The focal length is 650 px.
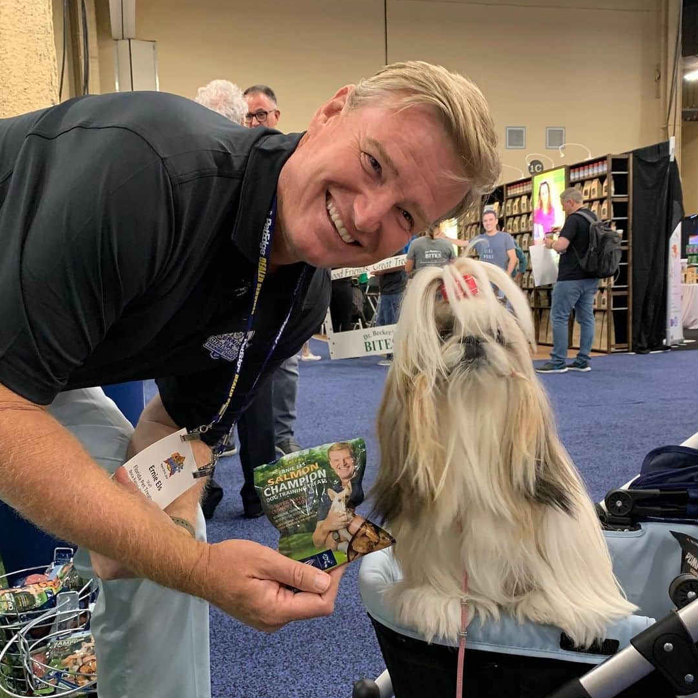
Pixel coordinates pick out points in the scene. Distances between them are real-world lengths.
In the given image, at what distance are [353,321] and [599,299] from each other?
340 cm

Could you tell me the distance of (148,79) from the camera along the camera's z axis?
823 cm

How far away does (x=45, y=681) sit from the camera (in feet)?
4.71

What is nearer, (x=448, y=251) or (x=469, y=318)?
(x=469, y=318)

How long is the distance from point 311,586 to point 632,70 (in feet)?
41.4

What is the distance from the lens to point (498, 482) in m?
1.11

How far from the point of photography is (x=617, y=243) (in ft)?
18.9

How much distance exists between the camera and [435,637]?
105 centimetres

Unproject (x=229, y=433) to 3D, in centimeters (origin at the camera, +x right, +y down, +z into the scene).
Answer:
(-25, 17, 135)

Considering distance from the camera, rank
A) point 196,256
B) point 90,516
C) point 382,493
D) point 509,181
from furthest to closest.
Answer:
point 509,181
point 382,493
point 196,256
point 90,516

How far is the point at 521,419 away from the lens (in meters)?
1.10

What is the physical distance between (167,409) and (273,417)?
126 centimetres

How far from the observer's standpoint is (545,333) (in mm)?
9005

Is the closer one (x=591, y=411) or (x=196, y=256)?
(x=196, y=256)

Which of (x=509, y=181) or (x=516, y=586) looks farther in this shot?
(x=509, y=181)

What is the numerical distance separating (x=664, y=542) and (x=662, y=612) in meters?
0.19

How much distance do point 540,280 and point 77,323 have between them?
6.73 meters

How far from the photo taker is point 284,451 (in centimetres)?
304

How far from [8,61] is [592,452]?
3.01m

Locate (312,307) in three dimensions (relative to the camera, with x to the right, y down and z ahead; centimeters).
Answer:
(-8, -9, 136)

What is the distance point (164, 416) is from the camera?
1399 mm

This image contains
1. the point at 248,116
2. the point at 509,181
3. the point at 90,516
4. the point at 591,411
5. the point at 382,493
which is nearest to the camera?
the point at 90,516

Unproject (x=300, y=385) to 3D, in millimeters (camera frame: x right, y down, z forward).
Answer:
(-426, 323, 5751)
